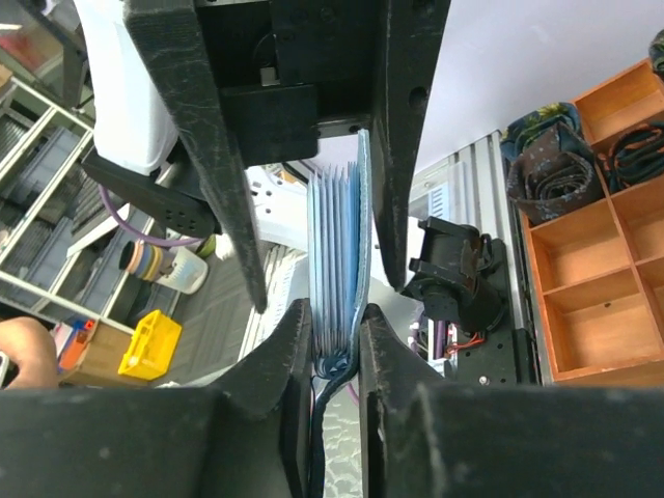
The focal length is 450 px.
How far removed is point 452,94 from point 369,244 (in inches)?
23.21

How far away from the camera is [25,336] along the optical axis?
1.125 meters

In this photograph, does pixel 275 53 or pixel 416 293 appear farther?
pixel 416 293

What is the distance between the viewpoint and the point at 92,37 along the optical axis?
0.941ft

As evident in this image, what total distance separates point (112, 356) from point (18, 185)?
5.088ft

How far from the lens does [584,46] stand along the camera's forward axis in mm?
571

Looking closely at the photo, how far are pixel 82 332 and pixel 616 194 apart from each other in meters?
3.634

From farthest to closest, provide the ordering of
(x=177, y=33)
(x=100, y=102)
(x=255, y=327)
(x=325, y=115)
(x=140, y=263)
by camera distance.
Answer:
(x=140, y=263) → (x=255, y=327) → (x=100, y=102) → (x=325, y=115) → (x=177, y=33)

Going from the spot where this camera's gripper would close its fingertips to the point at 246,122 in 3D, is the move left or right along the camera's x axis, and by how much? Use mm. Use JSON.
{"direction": "left", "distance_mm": 36}

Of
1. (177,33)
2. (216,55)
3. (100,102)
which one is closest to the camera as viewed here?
(177,33)

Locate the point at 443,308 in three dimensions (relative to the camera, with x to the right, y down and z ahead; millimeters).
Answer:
(114, 61, 454)

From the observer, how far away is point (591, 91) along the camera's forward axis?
0.525 m

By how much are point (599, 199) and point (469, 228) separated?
0.133 m

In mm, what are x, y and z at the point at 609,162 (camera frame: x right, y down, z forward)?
(286, -89, 452)

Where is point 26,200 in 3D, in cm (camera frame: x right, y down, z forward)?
(-239.7, -37.8, 356.3)

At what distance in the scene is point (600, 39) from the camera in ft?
1.843

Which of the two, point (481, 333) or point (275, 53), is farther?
point (481, 333)

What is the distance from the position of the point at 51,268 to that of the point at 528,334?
378.7 cm

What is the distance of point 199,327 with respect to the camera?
3260 mm

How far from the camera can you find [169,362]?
10.914ft

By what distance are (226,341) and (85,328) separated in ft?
4.183

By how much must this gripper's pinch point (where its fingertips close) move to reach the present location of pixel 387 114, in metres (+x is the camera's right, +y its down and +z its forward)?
(0.020, -0.070, 0.018)

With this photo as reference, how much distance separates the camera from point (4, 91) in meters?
3.519

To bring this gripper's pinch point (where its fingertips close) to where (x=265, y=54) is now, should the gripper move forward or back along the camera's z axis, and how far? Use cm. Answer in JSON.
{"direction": "forward", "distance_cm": 2.0}

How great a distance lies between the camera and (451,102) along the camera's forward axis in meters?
0.667

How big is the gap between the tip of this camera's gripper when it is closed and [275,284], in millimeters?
817
